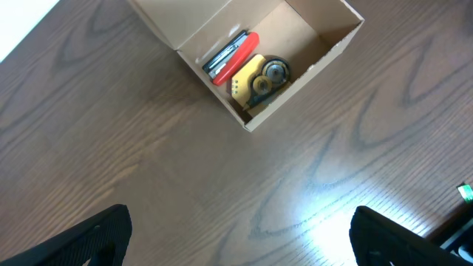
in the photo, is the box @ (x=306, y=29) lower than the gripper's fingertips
No.
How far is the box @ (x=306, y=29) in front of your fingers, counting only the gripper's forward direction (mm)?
About 350 mm.
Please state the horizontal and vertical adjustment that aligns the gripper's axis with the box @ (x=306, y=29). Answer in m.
It's 0.110 m right and 0.054 m up.
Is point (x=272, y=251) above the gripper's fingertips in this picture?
No.
